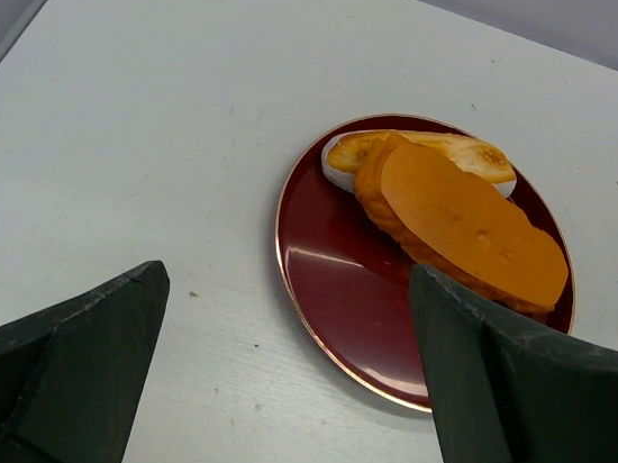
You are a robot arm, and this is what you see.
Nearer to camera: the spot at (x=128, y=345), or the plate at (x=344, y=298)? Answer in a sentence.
Of the two, the spot at (x=128, y=345) and the plate at (x=344, y=298), the one nearest the camera is the spot at (x=128, y=345).
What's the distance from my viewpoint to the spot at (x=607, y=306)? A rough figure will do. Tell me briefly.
The spot at (x=607, y=306) is at a depth of 18 in.
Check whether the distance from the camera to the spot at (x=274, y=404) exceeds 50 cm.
No
